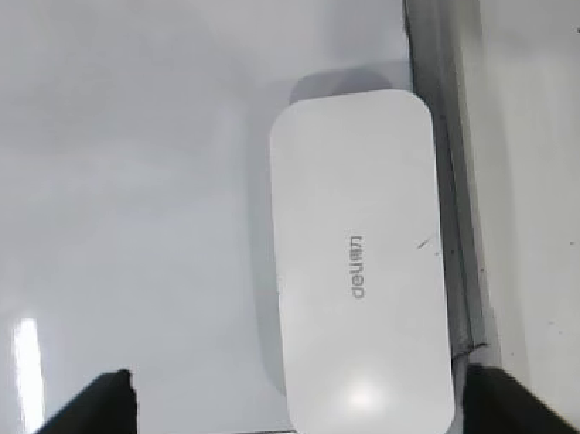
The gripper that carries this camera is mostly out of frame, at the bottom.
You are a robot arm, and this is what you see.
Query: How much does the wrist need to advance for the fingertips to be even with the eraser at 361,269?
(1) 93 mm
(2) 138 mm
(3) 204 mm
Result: 2
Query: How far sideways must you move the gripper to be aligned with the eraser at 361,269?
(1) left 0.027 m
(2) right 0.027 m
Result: 2
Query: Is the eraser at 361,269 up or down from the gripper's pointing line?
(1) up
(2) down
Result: 2
